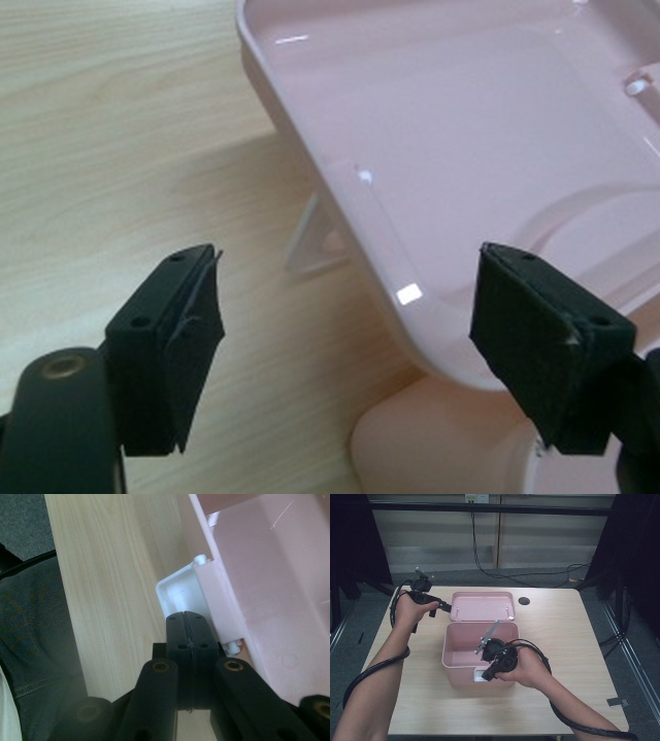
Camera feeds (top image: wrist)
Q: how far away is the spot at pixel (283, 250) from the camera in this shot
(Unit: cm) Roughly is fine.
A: 24 cm
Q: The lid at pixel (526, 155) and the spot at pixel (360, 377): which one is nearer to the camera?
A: The lid at pixel (526, 155)
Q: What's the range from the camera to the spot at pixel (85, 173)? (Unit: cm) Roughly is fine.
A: 21 cm
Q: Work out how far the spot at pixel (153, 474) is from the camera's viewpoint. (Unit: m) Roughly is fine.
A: 0.19 m
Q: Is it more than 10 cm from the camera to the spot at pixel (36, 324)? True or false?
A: True
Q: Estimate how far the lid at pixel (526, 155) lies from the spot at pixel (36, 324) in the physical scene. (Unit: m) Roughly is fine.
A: 0.23 m
